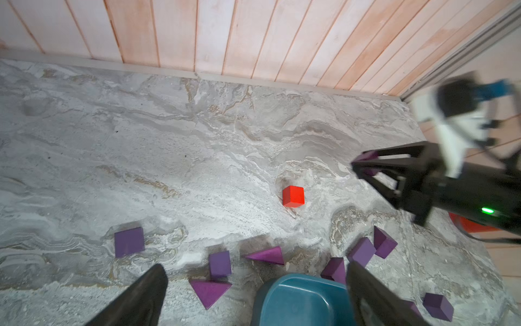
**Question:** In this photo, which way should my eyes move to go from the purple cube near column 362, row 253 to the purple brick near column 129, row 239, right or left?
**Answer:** Left

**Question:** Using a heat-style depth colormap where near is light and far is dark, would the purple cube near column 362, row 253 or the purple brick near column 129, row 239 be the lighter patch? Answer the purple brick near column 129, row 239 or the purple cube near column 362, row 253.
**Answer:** The purple brick

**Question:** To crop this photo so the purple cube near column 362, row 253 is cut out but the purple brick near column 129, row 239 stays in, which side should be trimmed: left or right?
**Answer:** Right

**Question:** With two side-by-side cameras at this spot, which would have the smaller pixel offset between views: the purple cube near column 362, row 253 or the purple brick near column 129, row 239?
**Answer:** The purple cube

